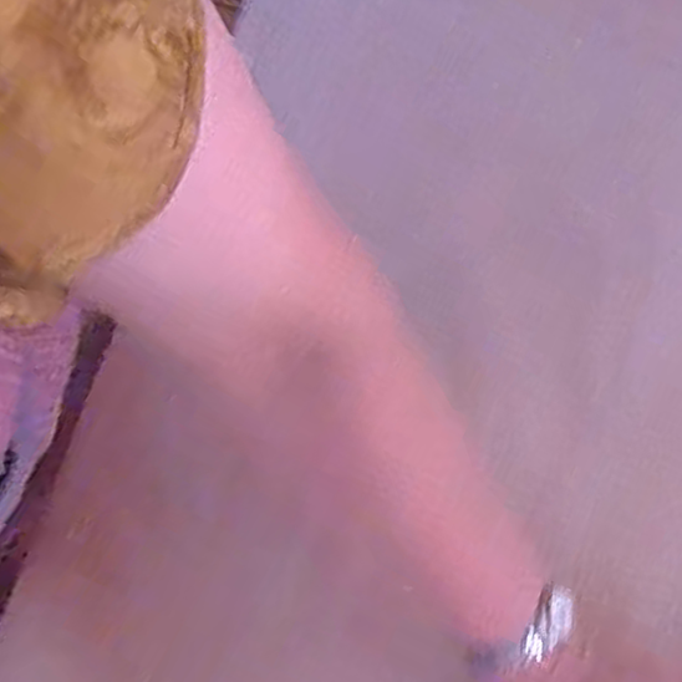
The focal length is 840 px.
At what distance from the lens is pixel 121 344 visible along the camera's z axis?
1.761 ft

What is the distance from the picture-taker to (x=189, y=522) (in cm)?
54.5

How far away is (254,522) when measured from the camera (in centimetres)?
53.0

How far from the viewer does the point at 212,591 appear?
0.539 m

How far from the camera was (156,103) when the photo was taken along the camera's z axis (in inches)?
8.75

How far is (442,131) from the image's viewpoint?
649 millimetres

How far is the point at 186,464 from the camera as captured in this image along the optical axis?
54.4 cm

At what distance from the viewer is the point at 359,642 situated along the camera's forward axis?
1.667 feet

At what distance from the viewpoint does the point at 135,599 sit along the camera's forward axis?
0.548 m
